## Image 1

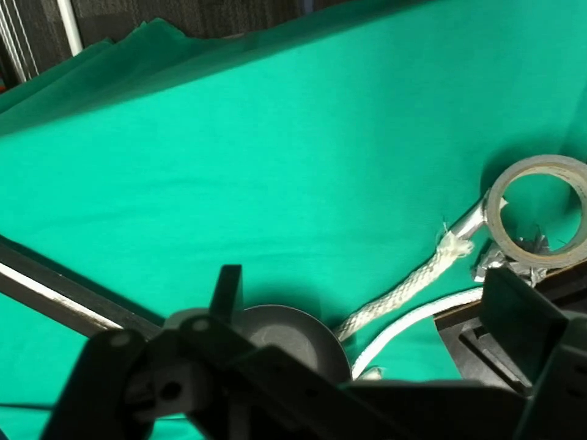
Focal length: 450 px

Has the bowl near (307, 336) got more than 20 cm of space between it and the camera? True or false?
true
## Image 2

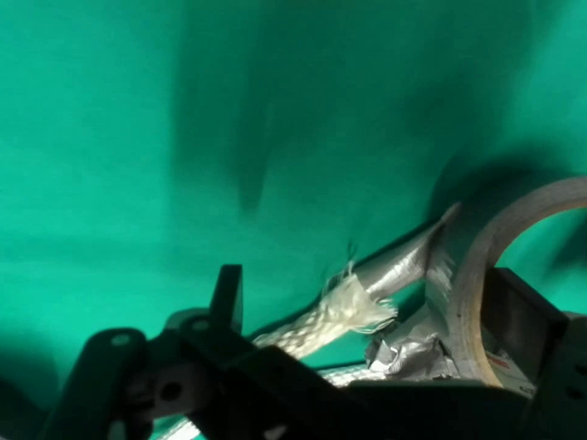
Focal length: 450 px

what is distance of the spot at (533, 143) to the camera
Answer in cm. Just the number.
18.8
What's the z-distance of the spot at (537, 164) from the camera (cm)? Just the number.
19.5
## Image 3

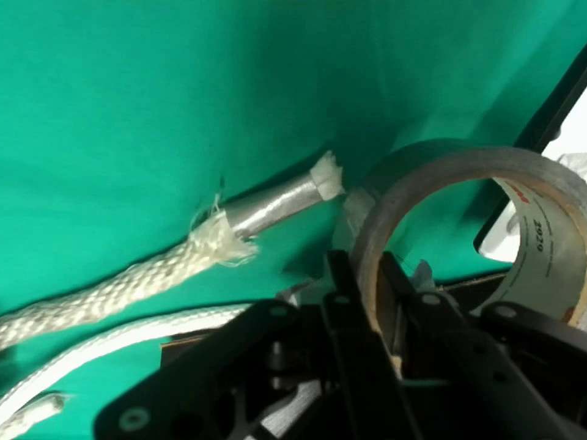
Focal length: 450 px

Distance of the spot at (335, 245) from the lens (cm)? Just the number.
18.5
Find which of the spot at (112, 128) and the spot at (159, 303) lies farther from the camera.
spot at (159, 303)
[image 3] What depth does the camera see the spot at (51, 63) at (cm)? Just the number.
17.3
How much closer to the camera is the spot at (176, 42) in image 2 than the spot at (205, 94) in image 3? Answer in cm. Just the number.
4.3
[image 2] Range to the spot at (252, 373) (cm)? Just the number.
8.9
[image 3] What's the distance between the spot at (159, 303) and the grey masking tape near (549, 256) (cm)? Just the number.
20.7
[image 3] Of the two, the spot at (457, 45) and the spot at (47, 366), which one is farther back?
spot at (47, 366)
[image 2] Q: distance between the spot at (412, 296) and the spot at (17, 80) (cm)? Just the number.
19.5
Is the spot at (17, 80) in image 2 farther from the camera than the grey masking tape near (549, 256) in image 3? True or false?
false
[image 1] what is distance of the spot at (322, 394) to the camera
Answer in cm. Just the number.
8.4
